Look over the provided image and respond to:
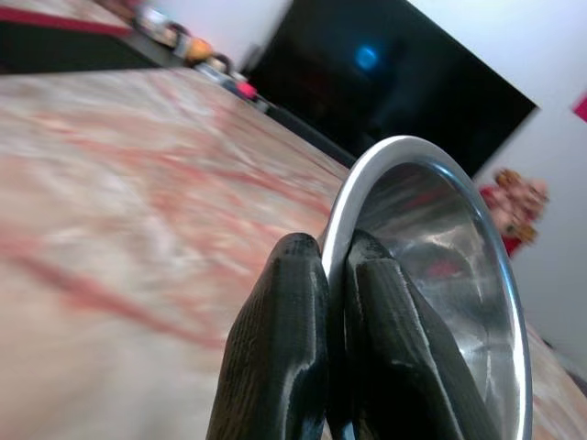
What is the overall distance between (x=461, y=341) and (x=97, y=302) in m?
0.193

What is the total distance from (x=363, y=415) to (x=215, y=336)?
19.5cm

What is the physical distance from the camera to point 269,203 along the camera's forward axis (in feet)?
1.576

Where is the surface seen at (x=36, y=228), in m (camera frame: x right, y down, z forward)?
(-0.164, 0.006, 0.233)

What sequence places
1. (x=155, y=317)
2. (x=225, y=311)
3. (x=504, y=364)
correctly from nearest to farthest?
(x=504, y=364)
(x=155, y=317)
(x=225, y=311)

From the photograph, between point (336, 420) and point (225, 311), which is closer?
point (336, 420)

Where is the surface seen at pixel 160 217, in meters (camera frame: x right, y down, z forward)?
(-0.116, -0.002, 0.316)

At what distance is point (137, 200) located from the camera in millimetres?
318

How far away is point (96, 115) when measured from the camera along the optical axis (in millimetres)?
403

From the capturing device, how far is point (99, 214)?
0.277 metres

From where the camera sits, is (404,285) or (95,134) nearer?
(404,285)

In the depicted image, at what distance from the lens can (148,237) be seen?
0.939ft

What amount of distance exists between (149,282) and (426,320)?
0.734 ft

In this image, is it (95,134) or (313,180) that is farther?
(313,180)

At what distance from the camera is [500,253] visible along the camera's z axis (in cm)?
16.1

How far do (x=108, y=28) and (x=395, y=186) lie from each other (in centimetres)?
92.2

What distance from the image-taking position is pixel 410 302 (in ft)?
0.212

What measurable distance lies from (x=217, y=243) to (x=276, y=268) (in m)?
0.273

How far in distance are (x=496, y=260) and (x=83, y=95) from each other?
45.0 cm

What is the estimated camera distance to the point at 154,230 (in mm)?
298

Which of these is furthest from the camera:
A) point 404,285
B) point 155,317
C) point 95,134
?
point 95,134

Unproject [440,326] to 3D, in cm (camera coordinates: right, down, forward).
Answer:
(2.5, 1.8, 6.3)

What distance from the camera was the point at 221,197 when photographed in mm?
415
